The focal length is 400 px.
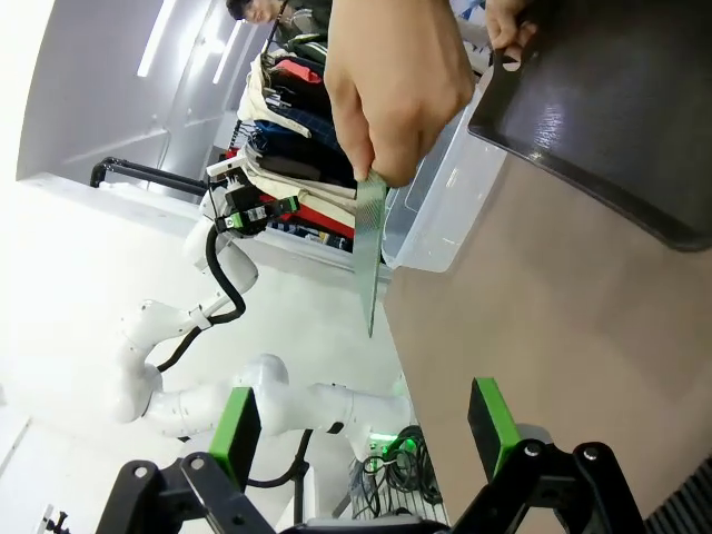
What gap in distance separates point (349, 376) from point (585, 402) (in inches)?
72.85

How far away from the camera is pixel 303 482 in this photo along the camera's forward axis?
1216 millimetres

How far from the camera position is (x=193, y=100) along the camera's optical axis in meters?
4.218

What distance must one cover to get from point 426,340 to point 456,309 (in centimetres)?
9.4

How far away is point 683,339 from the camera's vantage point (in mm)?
237

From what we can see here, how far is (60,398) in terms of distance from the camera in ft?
6.953

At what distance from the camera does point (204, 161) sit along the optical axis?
596.3 centimetres

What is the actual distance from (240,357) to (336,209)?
0.913 metres

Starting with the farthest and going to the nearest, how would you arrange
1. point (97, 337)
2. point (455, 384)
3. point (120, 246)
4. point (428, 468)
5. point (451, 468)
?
point (97, 337)
point (120, 246)
point (428, 468)
point (455, 384)
point (451, 468)

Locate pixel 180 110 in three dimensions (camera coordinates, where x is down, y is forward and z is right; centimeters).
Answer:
(-186.9, 395.7, -198.6)

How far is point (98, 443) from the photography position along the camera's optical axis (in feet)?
7.541

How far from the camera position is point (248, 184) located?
723 millimetres

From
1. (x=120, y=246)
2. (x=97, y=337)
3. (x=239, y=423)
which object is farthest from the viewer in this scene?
(x=97, y=337)

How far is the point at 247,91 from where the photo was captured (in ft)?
5.692

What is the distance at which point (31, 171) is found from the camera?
5.375ft

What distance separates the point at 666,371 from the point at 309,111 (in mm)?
1709

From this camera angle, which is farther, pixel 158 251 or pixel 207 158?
pixel 207 158

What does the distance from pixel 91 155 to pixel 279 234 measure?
5.181 feet

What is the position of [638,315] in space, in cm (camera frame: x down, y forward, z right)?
(3.4, 29.1, 24.7)

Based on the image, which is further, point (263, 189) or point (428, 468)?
point (263, 189)

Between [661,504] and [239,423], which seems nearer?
[239,423]

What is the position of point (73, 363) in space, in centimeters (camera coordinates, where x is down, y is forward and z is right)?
(53.4, 199.5, -174.1)

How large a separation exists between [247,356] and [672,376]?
6.530 ft
